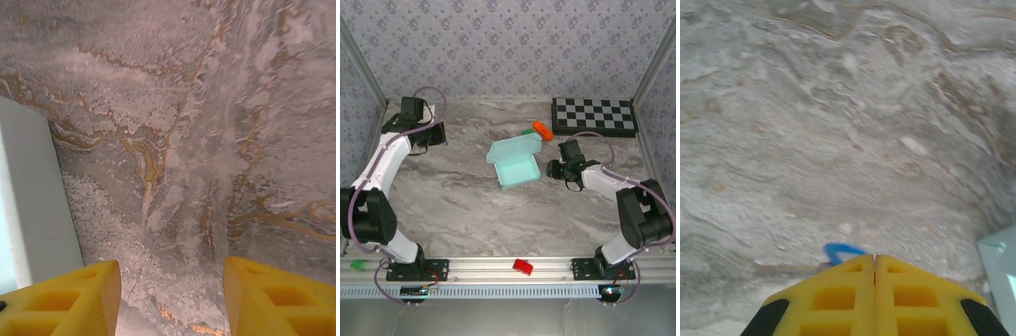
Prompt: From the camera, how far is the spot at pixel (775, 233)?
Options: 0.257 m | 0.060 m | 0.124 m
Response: 0.257 m

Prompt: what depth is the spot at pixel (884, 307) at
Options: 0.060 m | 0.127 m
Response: 0.060 m

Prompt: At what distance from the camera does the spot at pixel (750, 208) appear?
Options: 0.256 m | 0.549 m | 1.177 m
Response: 0.256 m

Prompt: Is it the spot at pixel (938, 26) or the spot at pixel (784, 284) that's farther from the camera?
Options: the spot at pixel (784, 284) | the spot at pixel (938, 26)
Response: the spot at pixel (938, 26)

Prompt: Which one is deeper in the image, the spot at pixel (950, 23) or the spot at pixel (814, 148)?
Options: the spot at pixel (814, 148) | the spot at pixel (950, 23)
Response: the spot at pixel (950, 23)

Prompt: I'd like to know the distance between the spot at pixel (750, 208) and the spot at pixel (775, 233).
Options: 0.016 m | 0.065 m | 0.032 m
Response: 0.032 m

